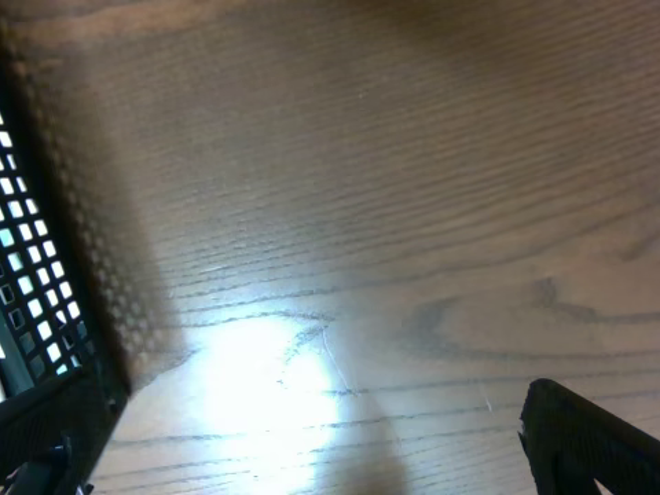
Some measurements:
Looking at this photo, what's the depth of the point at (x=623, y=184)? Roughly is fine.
10 inches.
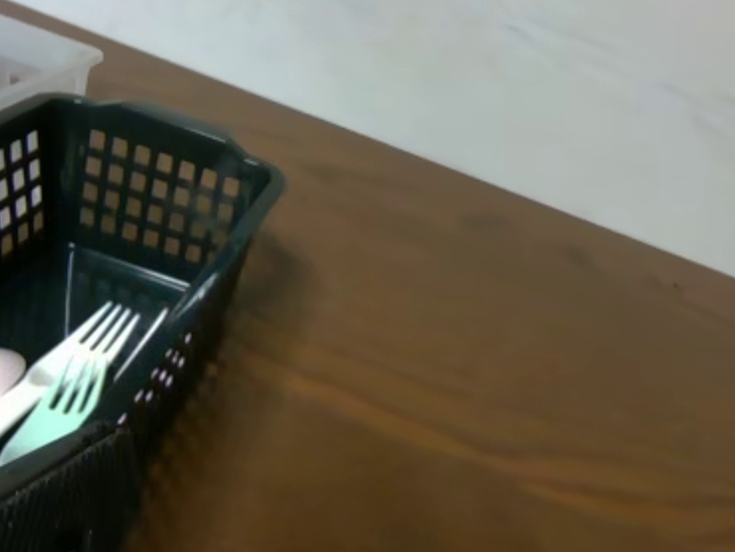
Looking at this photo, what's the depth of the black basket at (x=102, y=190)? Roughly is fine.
14 inches.
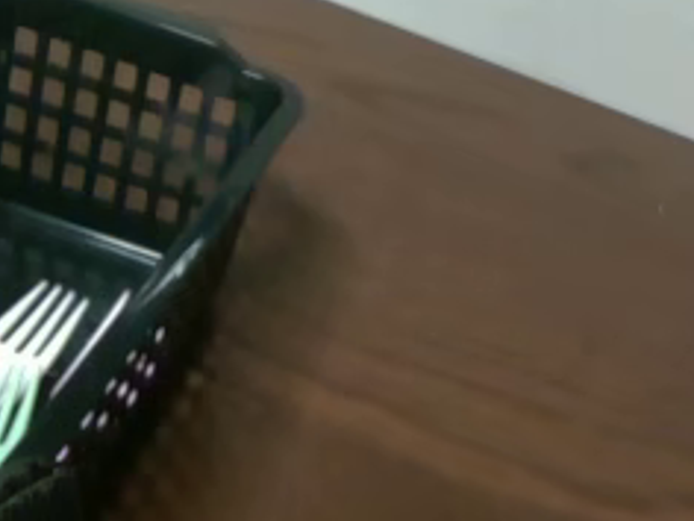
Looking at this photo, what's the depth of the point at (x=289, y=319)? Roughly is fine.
15 inches.
